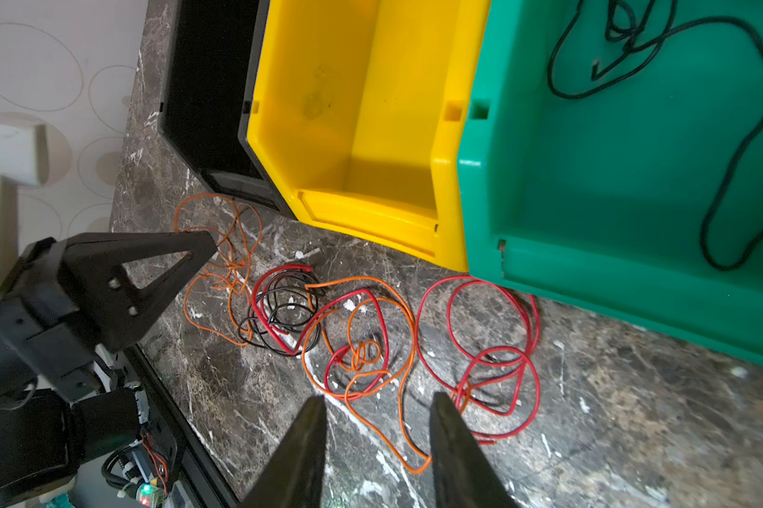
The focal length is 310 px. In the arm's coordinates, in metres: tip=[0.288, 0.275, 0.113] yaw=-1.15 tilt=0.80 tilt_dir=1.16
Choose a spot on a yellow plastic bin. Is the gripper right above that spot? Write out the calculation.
Yellow plastic bin: pixel (373, 37)
Going straight down, the gripper lands at: (474, 341)
Offset right in the image ≈ -0.061 m
Offset up in the image ≈ 0.191 m
Image right, in the arm's axes = (cos(yaw), sin(yaw)) = (cos(-1.15), sin(-1.15)) = (0.408, -0.913)
Image up, in the arm's axes = (-sin(yaw), cos(yaw)) = (0.913, 0.408)
Move = offset right · image right + offset up · image up = -0.061 · (0.408, -0.913) + 0.191 · (0.913, 0.408) = (0.149, 0.134) m
Target = tip + move = (0.288, 0.275) + (0.149, 0.134) = (0.437, 0.409) m
Distance to move = √(0.149² + 0.134²) = 0.200 m
Lined up (within 0.02 m)? 0.200 ≥ 0.02, so no
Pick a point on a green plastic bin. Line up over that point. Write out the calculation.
Green plastic bin: pixel (591, 179)
Going straight down, the gripper lands at: (474, 341)
Offset right in the image ≈ 0.060 m
Offset up in the image ≈ 0.077 m
Image right, in the arm's axes = (cos(yaw), sin(yaw)) = (cos(-1.15), sin(-1.15)) = (0.408, -0.913)
Image up, in the arm's axes = (-sin(yaw), cos(yaw)) = (0.913, 0.408)
Move = offset right · image right + offset up · image up = 0.060 · (0.408, -0.913) + 0.077 · (0.913, 0.408) = (0.095, -0.023) m
Target = tip + move = (0.288, 0.275) + (0.095, -0.023) = (0.383, 0.252) m
Distance to move = √(0.095² + (-0.023)²) = 0.098 m
Already lined up (within 0.02 m)? 0.098 ≥ 0.02, so no
